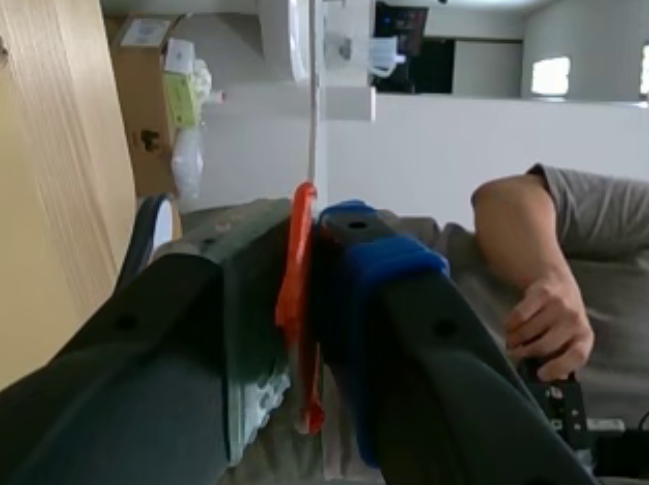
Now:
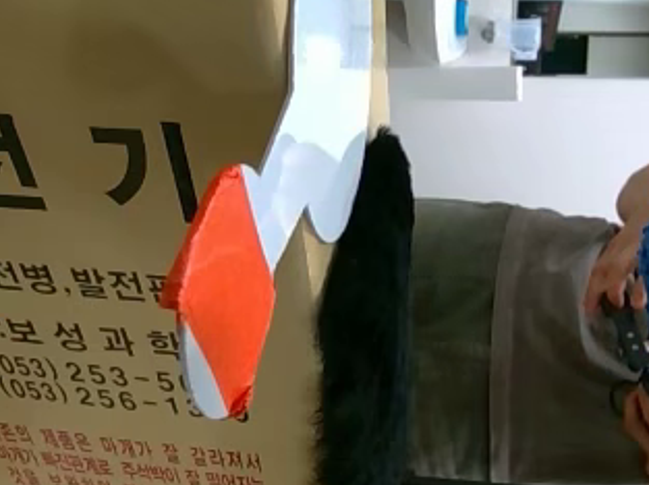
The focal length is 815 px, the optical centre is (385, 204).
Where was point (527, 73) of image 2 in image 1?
[382, 91]
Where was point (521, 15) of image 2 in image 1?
[378, 34]
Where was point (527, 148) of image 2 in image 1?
[383, 164]
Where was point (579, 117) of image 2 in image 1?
[434, 134]
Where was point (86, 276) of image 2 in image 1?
out of view
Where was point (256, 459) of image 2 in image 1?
out of view
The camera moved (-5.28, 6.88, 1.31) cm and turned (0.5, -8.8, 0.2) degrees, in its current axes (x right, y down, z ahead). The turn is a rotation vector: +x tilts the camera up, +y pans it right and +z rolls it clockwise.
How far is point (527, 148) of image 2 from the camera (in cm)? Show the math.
Match in image 1: (383, 164)
Lens distortion: small
With the camera's turn undone = (383, 164) rotated by (-0.5, 8.8, -0.2) degrees = (509, 171)
Disparity in y = 171 - 148 = 23 px
Pixels from centre = 171 - 204 = -33 px
Depth = (focal length * move down - pixels from centre * move ahead) / disparity = (815 * 6.88 - (-33) * 1.31) / 23 = (5607.2 - (-43.23)) / 23 = 5650.43 / 23 = 245.7 cm
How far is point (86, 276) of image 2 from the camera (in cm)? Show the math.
Match in image 1: out of view, so can't triangulate
Depth by eye ~ 14.9 cm
